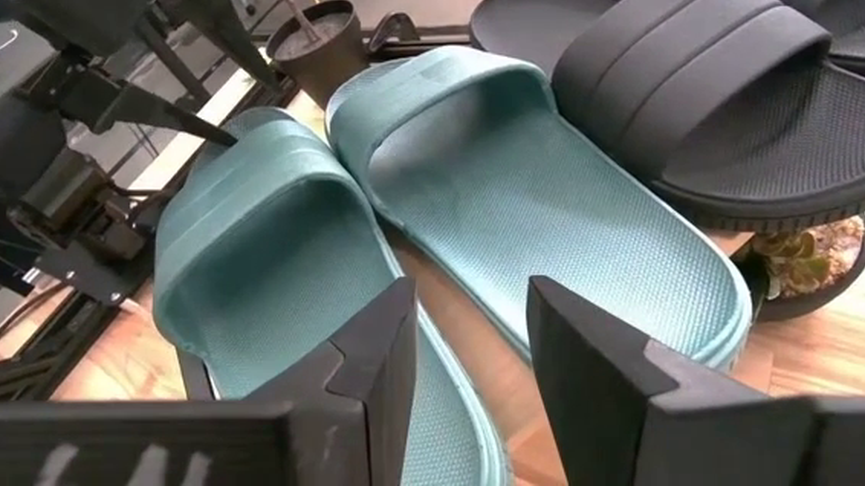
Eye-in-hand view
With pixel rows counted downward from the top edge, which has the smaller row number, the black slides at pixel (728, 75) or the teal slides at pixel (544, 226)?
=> the black slides
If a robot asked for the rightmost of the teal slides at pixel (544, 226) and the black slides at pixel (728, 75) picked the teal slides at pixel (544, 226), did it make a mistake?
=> yes
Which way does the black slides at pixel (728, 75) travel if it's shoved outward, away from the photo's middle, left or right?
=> right
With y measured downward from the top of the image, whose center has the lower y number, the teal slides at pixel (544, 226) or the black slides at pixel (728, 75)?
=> the black slides
